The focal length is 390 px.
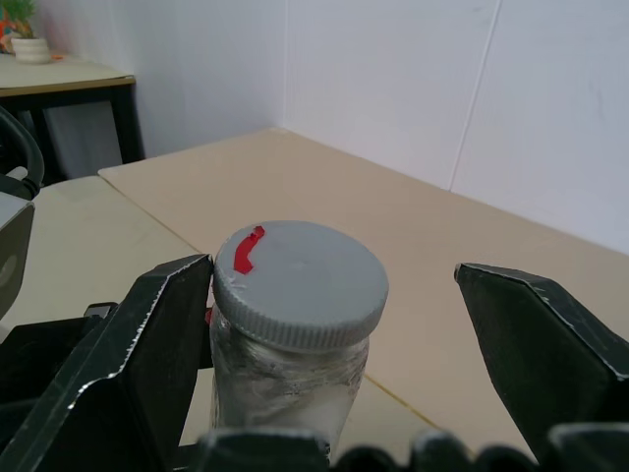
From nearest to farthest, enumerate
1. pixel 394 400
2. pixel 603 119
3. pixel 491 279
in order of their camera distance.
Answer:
pixel 491 279, pixel 394 400, pixel 603 119

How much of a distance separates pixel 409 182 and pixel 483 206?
11.9cm

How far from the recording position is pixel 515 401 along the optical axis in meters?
0.078

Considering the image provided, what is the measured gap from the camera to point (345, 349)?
8.6cm

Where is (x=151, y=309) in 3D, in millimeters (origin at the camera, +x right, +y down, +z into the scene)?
(-27, 12, 66)

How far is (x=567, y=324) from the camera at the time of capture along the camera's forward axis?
6.5 centimetres

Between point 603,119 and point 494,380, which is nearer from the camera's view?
point 494,380

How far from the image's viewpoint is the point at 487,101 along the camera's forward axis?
53.7 centimetres

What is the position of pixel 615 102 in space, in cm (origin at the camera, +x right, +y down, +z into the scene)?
(35.4, -15.4, 44.2)

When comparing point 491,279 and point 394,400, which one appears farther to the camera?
point 394,400

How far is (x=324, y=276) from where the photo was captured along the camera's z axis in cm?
8.5

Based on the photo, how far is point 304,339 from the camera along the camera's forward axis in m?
0.074

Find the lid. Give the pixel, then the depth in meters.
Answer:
[300,283], 0.082 meters

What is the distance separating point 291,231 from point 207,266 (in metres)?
0.024

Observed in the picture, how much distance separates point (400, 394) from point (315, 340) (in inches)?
8.81

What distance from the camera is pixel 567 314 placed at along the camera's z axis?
6.6cm

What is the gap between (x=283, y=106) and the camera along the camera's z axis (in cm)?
80.2
